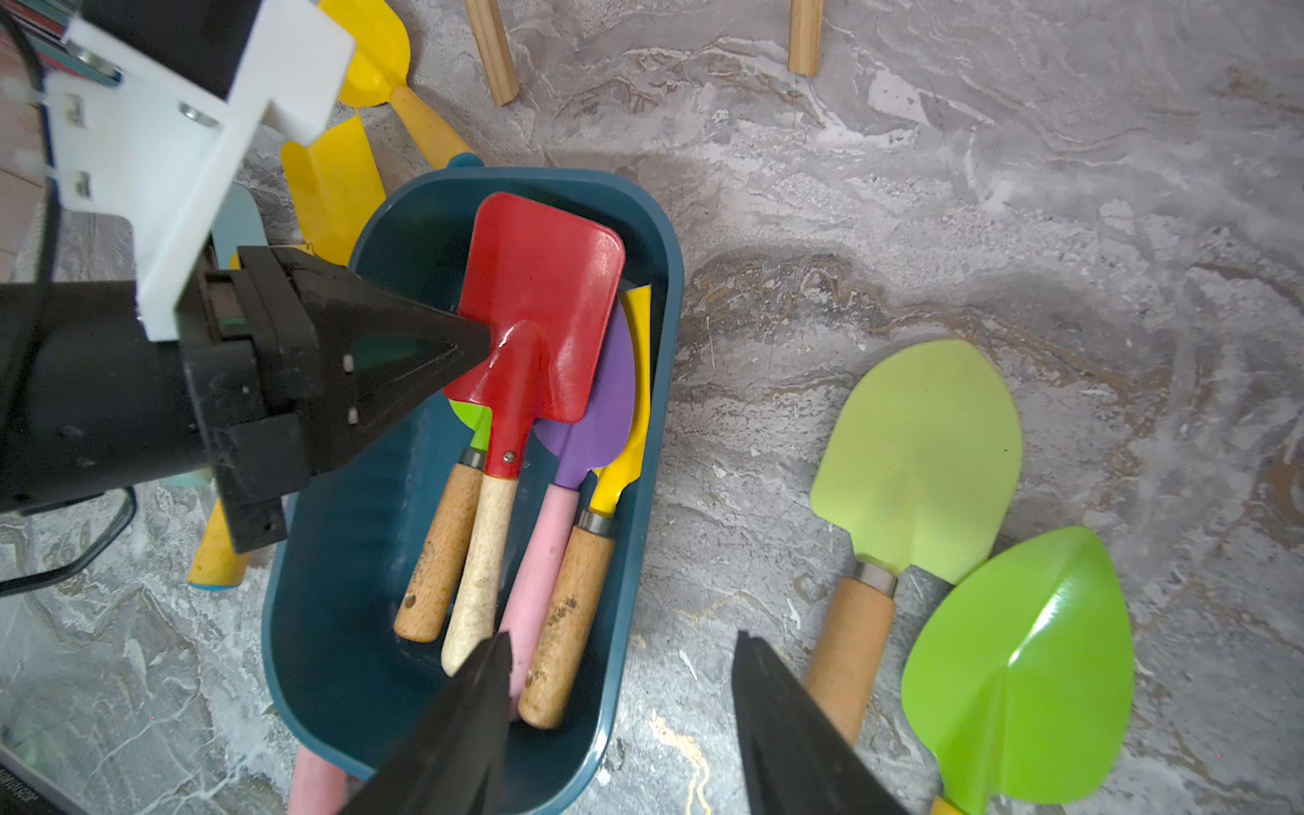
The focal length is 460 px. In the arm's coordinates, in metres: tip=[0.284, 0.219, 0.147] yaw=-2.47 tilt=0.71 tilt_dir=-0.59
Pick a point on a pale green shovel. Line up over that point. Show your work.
Pale green shovel: at (917, 452)
Spot straight below the gripper: (699, 570)
Offset right in the picture: about 0.100 m
Offset up in the picture: about 0.052 m
Picture right, in the arm's axes = (cos(yaw), sin(yaw)) = (cos(-2.47), sin(-2.47)) = (-0.783, -0.622)
Picture up, in the arm's axes = (-sin(yaw), cos(yaw)) = (0.622, -0.783)
Move = offset right * picture right + offset up * picture up = 0.100 * (-0.783, -0.622) + 0.052 * (0.622, -0.783) = (-0.046, -0.103) m
Target = tip + move = (0.284, 0.219) + (-0.046, -0.103) = (0.238, 0.116) m
Distance to move = sqrt((-0.046)^2 + (-0.103)^2) = 0.113 m
Lined up already (within 0.02 m)? 0.113 >= 0.02, so no
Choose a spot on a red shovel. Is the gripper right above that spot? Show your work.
Red shovel: at (544, 297)
Spot straight below the gripper: (699, 570)
Offset right in the picture: about -0.062 m
Offset up in the picture: about 0.117 m
Picture right, in the arm's axes = (cos(yaw), sin(yaw)) = (cos(-2.47), sin(-2.47)) = (-0.783, -0.622)
Picture up, in the arm's axes = (-sin(yaw), cos(yaw)) = (0.622, -0.783)
Move = offset right * picture right + offset up * picture up = -0.062 * (-0.783, -0.622) + 0.117 * (0.622, -0.783) = (0.121, -0.053) m
Target = tip + move = (0.284, 0.219) + (0.121, -0.053) = (0.405, 0.166) m
Distance to move = sqrt(0.121^2 + (-0.053)^2) = 0.132 m
Lined up (within 0.02 m)? 0.132 >= 0.02, so no
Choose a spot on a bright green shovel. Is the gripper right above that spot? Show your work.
Bright green shovel: at (1022, 672)
Spot straight below the gripper: (699, 570)
Offset right in the picture: about 0.130 m
Offset up in the picture: about -0.031 m
Picture right, in the arm's axes = (cos(yaw), sin(yaw)) = (cos(-2.47), sin(-2.47)) = (-0.783, -0.622)
Picture up, in the arm's axes = (-sin(yaw), cos(yaw)) = (0.622, -0.783)
Move = offset right * picture right + offset up * picture up = 0.130 * (-0.783, -0.622) + (-0.031) * (0.622, -0.783) = (-0.121, -0.057) m
Target = tip + move = (0.284, 0.219) + (-0.121, -0.057) = (0.163, 0.162) m
Distance to move = sqrt((-0.121)^2 + (-0.057)^2) = 0.134 m
Lined up (within 0.02 m)? 0.134 >= 0.02, so no
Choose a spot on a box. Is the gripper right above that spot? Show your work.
Box: at (331, 564)
Spot straight below the gripper: (699, 570)
Offset right in the picture: about -0.176 m
Offset up in the picture: about 0.002 m
Picture right, in the arm's axes = (cos(yaw), sin(yaw)) = (cos(-2.47), sin(-2.47)) = (-0.783, -0.622)
Picture up, in the arm's axes = (-sin(yaw), cos(yaw)) = (0.622, -0.783)
Move = offset right * picture right + offset up * picture up = -0.176 * (-0.783, -0.622) + 0.002 * (0.622, -0.783) = (0.139, 0.108) m
Target = tip + move = (0.284, 0.219) + (0.139, 0.108) = (0.423, 0.327) m
Distance to move = sqrt(0.139^2 + 0.108^2) = 0.176 m
Lined up (within 0.02 m)? 0.176 >= 0.02, so no
